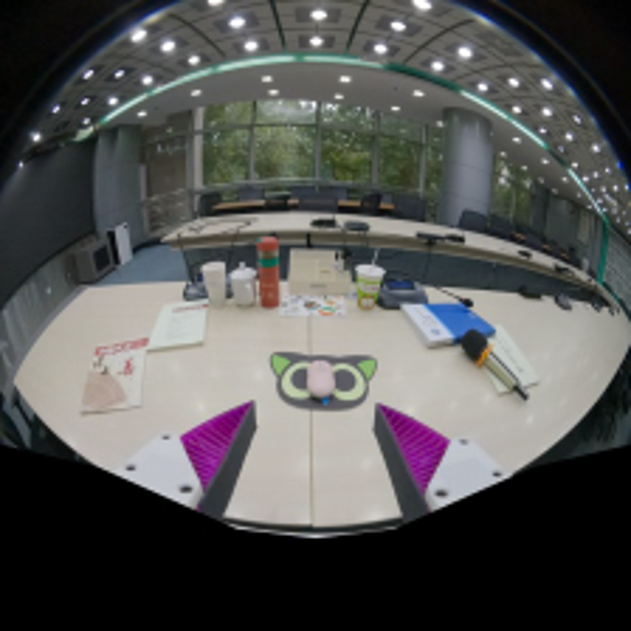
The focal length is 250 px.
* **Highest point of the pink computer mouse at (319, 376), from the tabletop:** 3.5 centimeters
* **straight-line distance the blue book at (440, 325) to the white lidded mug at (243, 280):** 61.9 centimeters
